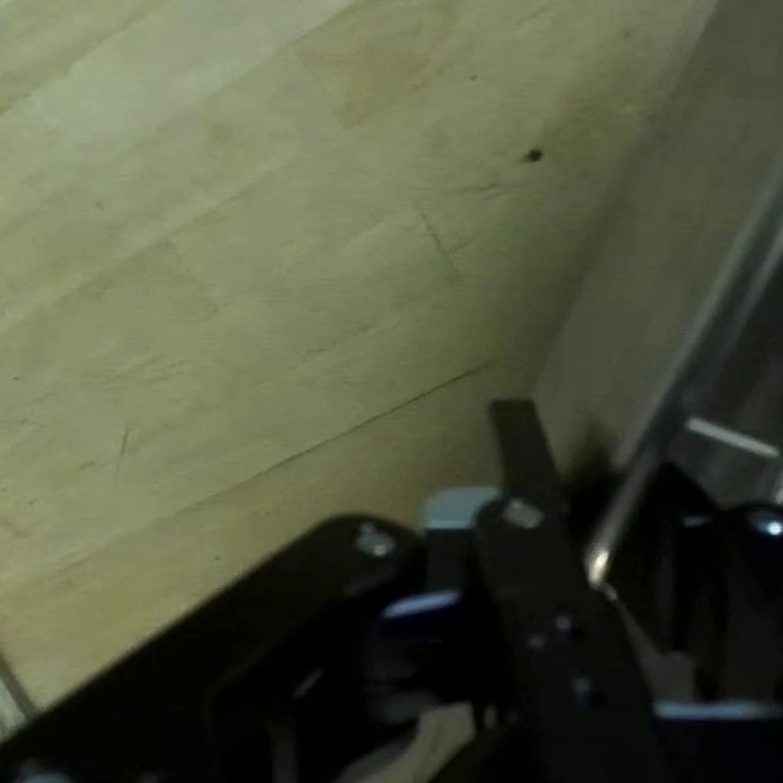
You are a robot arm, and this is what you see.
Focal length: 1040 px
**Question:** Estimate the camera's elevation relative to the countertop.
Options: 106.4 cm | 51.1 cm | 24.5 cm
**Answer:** 24.5 cm

